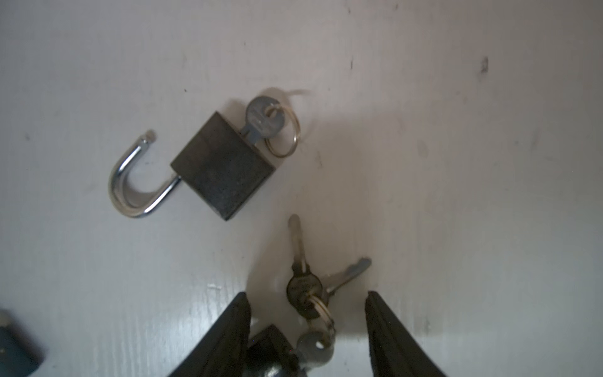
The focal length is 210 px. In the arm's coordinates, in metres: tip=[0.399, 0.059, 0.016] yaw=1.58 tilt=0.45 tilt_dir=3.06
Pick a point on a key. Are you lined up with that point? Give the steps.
Key: pixel (264, 121)
Where the gripper would land: (306, 302)
Gap right in the image ≈ -0.017 m
Gap up in the image ≈ 0.074 m
Image right, in the arm's axes = (cos(yaw), sin(yaw)) = (cos(1.58), sin(1.58)) = (-0.009, 1.000)
Image up, in the arm's axes = (-sin(yaw), cos(yaw)) = (-1.000, -0.009)
Move = gap right * image right + gap up * image up = -0.017 * (-0.009, 1.000) + 0.074 * (-1.000, -0.009) = (-0.074, -0.018) m
Goal = tip + move = (0.399, 0.059) + (-0.074, -0.018) = (0.325, 0.041) m
Distance to move = sqrt((-0.074)^2 + (-0.018)^2) = 0.076 m
Lined up (within 0.02 m)? 0.076 >= 0.02, so no
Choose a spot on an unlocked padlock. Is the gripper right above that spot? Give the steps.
Unlocked padlock: pixel (220, 164)
Where the gripper would land: (306, 302)
Gap right in the image ≈ -0.034 m
Gap up in the image ≈ 0.057 m
Image right, in the arm's axes = (cos(yaw), sin(yaw)) = (cos(1.58), sin(1.58)) = (-0.009, 1.000)
Image up, in the arm's axes = (-sin(yaw), cos(yaw)) = (-1.000, -0.009)
Move = gap right * image right + gap up * image up = -0.034 * (-0.009, 1.000) + 0.057 * (-1.000, -0.009) = (-0.057, -0.035) m
Goal = tip + move = (0.399, 0.059) + (-0.057, -0.035) = (0.342, 0.024) m
Distance to move = sqrt((-0.057)^2 + (-0.035)^2) = 0.067 m
Lined up (within 0.02 m)? 0.067 >= 0.02, so no
